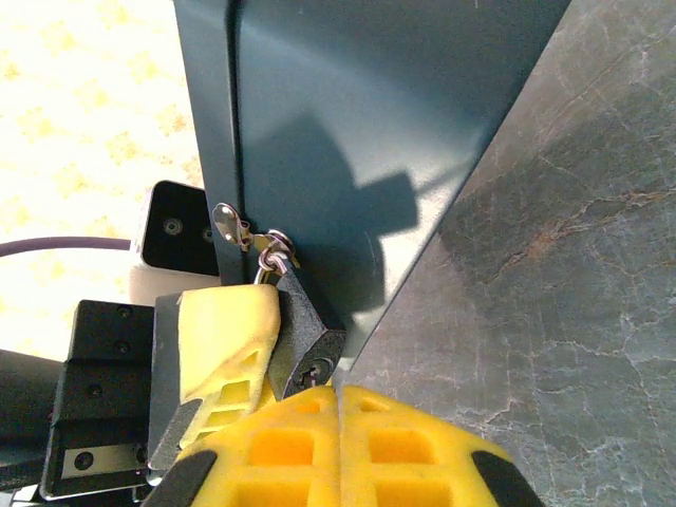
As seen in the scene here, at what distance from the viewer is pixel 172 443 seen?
127 mm

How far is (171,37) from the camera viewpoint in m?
0.699

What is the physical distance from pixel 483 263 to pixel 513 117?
81mm

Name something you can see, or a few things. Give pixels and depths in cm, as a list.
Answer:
- key (311, 372): 11.3 cm
- small dark padlock (306, 322): 11.0 cm

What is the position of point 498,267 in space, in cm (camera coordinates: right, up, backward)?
(8.0, -0.9, -21.1)

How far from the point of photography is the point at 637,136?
0.512 feet

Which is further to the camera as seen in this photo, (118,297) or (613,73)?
(118,297)

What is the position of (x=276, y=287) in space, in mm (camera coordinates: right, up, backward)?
(-20, -11, -124)

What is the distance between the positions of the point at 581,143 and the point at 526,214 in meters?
0.039

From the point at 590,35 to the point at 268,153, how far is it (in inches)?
6.74

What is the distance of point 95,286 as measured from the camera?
0.663m

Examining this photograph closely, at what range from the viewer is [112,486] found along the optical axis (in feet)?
0.476

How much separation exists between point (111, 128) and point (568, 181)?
2.304ft

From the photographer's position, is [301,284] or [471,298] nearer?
[301,284]

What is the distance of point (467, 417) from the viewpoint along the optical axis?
0.684 ft

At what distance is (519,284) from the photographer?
196mm

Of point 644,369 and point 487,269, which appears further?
point 487,269

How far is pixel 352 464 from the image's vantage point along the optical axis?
6.1cm
